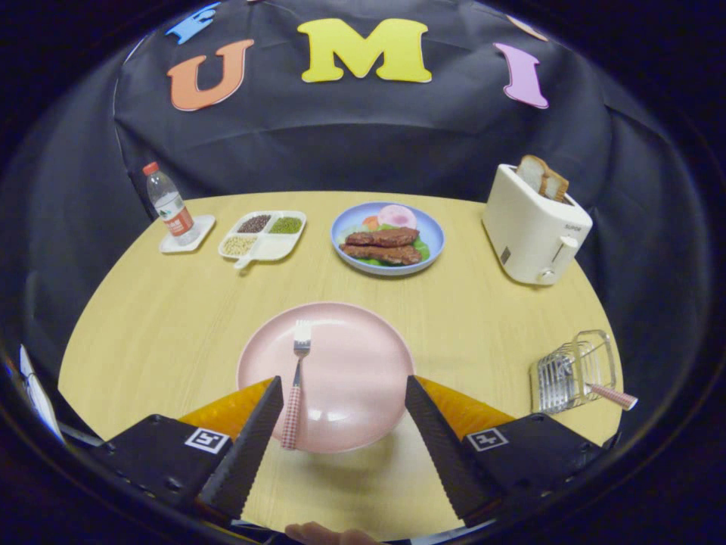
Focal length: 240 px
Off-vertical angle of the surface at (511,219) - 1 degree
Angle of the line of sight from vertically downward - 44 degrees
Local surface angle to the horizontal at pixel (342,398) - 2 degrees
